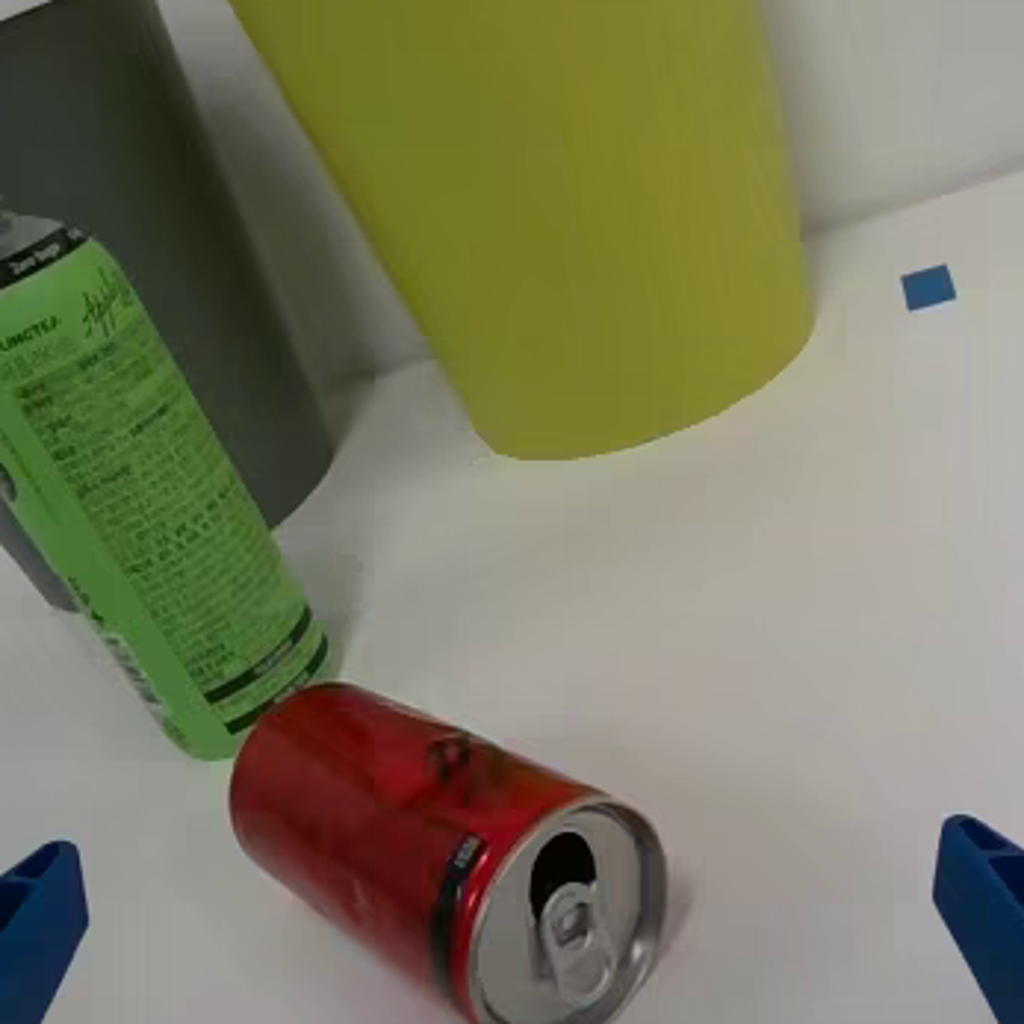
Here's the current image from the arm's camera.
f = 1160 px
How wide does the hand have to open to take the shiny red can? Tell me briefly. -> I'd say 5.0 centimeters.
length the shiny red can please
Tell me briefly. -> around 11.0 centimeters
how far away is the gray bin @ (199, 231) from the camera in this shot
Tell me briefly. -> The gray bin @ (199, 231) sits about 48.5 centimeters away.
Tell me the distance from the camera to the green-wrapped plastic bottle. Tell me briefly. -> Estimated at 32.6 centimeters.
